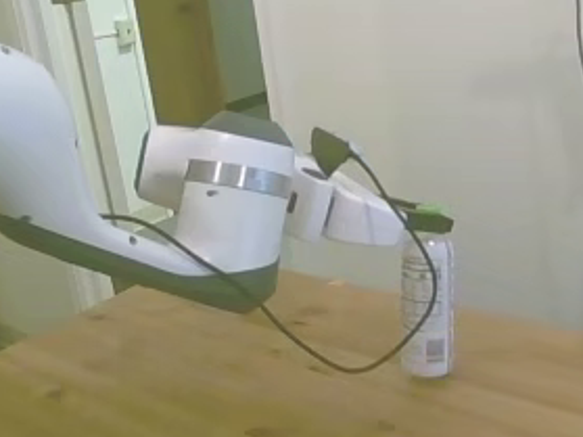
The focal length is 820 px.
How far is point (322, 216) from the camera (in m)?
0.792
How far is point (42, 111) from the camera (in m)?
0.561
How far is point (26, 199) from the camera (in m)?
0.577
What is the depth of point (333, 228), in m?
0.798
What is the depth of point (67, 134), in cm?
57.9
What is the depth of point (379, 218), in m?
0.800
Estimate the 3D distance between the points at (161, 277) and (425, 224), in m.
0.343
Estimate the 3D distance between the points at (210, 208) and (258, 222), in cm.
4.3
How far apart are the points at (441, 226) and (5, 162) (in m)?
0.508
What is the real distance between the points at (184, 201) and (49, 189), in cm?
16.7
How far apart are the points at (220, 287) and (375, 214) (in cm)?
18.0
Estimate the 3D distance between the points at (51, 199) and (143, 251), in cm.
9.4
